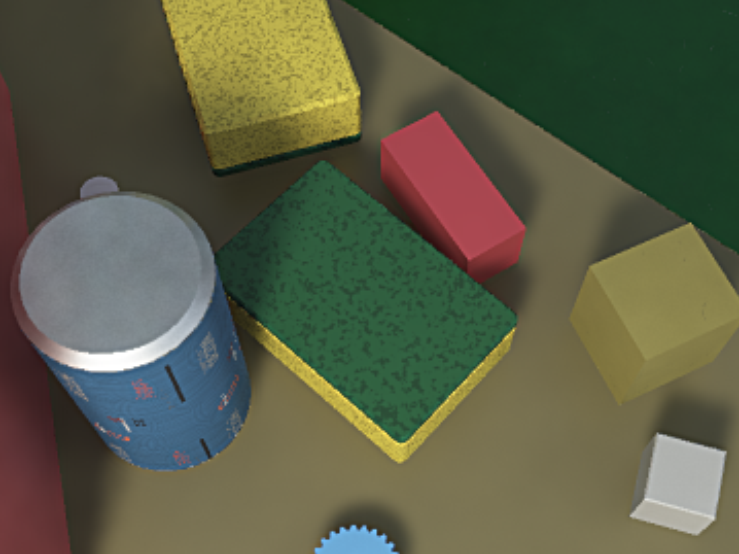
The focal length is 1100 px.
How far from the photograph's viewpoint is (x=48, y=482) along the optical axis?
43.9cm

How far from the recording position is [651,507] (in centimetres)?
43.3

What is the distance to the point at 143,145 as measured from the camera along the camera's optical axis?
21.05 inches

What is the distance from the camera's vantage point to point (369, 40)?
562mm

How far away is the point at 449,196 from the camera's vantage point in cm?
48.4

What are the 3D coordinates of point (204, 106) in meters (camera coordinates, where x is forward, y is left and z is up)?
(0.498, 0.072, 0.075)

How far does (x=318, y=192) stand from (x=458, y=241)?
0.065 m

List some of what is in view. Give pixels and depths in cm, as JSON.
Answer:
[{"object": "block", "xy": [451, 198], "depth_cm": 48.4}, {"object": "sponge", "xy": [363, 307], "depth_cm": 46.0}, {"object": "cube", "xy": [678, 485], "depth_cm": 42.9}]

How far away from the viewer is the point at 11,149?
0.520 m

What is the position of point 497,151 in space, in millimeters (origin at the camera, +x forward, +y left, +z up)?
(533, -62, 61)

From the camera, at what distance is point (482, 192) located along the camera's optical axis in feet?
1.591

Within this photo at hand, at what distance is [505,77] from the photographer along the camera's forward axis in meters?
1.476
